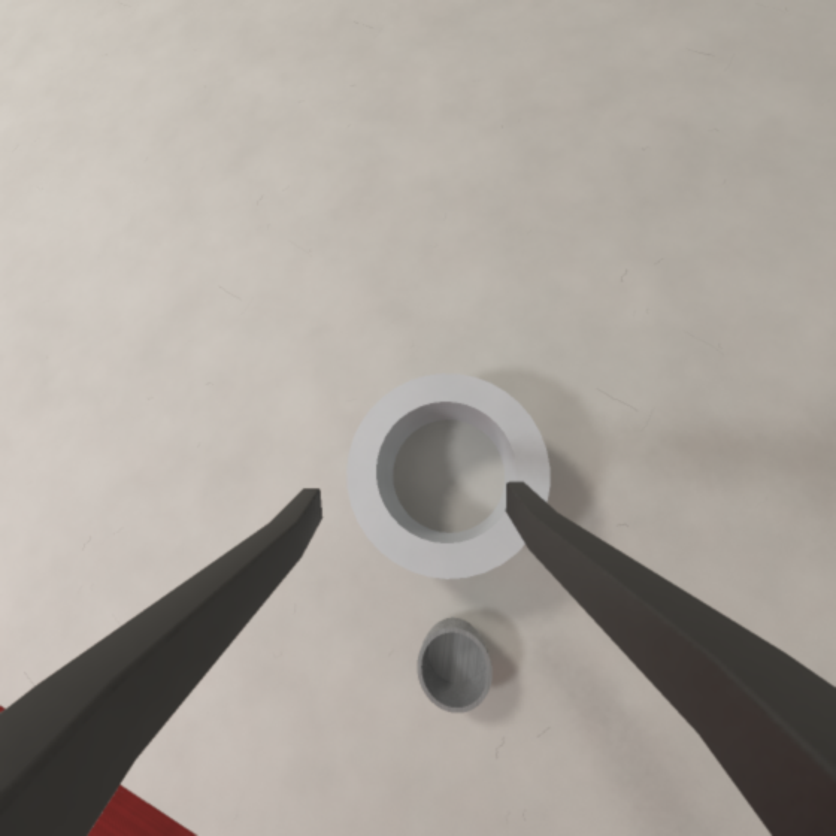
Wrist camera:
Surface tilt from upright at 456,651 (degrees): 90
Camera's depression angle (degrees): 75
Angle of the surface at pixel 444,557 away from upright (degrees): 90
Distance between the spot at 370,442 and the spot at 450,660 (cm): 14.0
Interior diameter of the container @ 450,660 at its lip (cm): 3.6
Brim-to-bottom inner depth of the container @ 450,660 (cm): 2.0
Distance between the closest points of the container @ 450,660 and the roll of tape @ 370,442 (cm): 3.1
